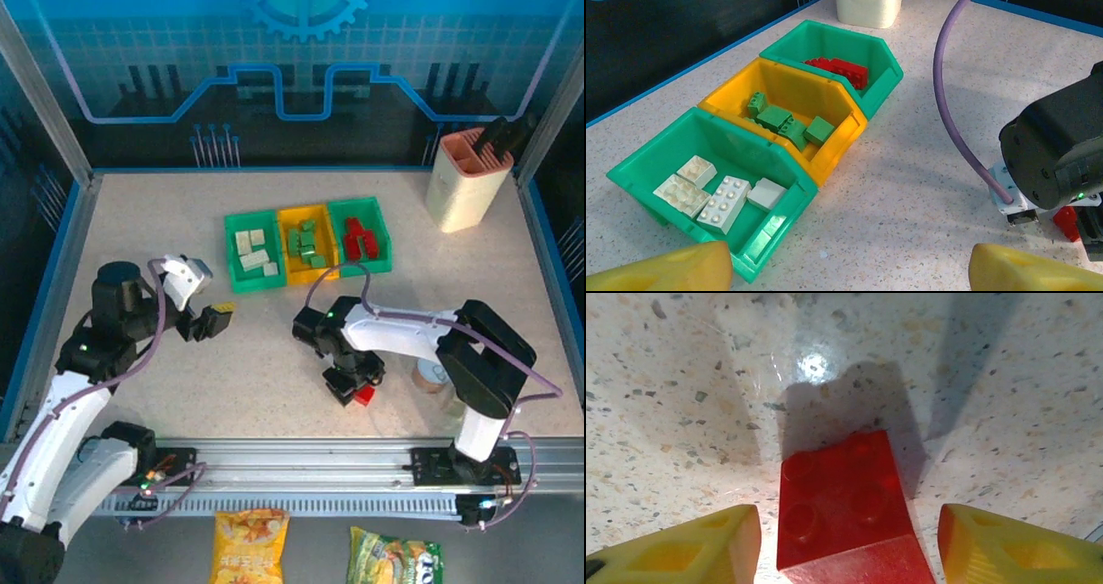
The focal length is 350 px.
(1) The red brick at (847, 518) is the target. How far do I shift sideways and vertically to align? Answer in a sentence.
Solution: Shift it 0.1 centimetres to the left and 1.0 centimetres up.
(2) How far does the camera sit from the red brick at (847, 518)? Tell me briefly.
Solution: Roughly 8.1 centimetres.
